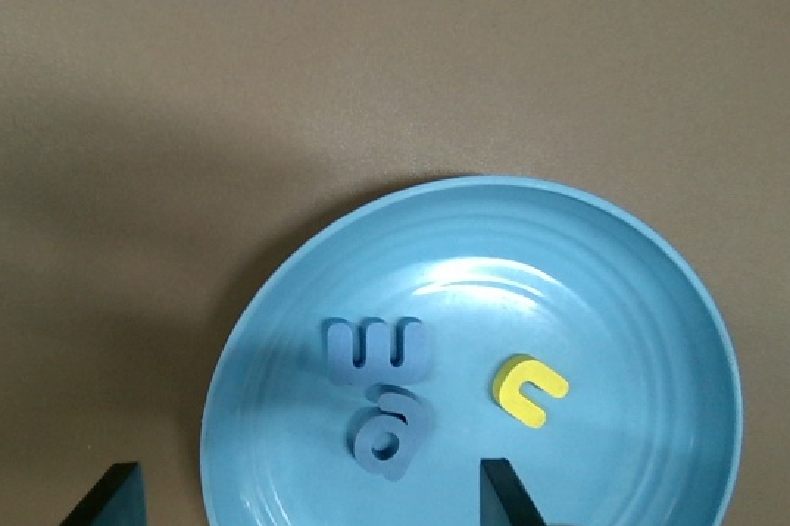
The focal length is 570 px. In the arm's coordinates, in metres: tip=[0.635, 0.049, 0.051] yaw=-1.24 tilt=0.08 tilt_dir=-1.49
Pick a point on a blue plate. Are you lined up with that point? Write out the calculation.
Blue plate: at (642, 348)
Going straight down, the gripper lands at: (310, 401)
Error right in the image ≈ 0.129 m
Error up in the image ≈ 0.017 m
Image right, in the arm's axes = (cos(yaw), sin(yaw)) = (cos(-1.24), sin(-1.24)) = (0.325, -0.946)
Image up, in the arm's axes = (-sin(yaw), cos(yaw)) = (0.946, 0.325)
Move = error right * image right + error up * image up = 0.129 * (0.325, -0.946) + 0.017 * (0.946, 0.325) = (0.058, -0.117) m
Goal = tip + move = (0.635, 0.049) + (0.058, -0.117) = (0.693, -0.068) m
Distance to move = sqrt(0.058^2 + (-0.117)^2) = 0.131 m
Lined up (within 0.02 m)? 0.131 >= 0.02, so no
